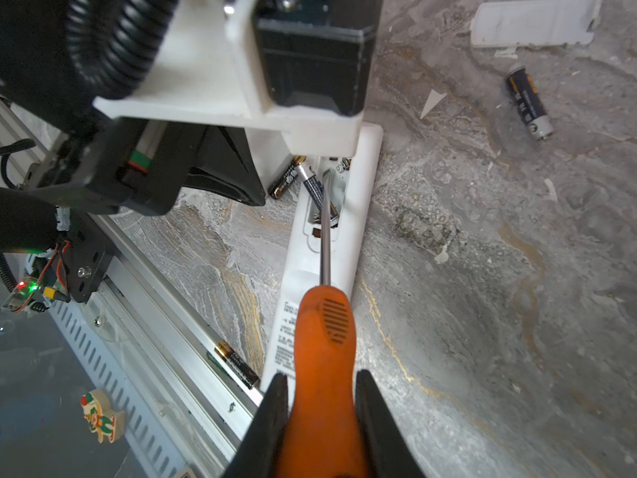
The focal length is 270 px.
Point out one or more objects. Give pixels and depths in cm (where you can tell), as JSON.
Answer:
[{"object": "metal rail", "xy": [169, 315], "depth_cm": 24.6}, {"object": "screwdriver", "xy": [324, 331]}]

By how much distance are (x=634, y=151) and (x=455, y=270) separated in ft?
0.33

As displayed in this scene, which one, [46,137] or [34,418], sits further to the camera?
[46,137]

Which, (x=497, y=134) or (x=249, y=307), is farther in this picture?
(x=249, y=307)

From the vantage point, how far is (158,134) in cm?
10.3

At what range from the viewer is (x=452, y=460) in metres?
0.15

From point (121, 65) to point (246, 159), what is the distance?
8.9 cm

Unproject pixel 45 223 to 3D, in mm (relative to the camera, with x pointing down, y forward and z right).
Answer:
(-15, 281, -289)

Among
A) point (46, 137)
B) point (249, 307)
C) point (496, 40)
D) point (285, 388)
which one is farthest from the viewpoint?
point (46, 137)

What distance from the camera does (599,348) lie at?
0.441ft

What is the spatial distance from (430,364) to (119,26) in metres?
0.19

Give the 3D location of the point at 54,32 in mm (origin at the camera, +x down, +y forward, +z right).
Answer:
(-61, 82, -83)

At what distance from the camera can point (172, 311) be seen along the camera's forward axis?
24.5 centimetres

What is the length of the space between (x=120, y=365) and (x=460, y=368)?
0.975 feet

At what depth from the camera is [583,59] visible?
14.5 centimetres

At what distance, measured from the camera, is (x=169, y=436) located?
0.23 metres

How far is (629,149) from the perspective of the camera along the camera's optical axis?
13.5cm

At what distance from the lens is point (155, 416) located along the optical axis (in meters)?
0.24
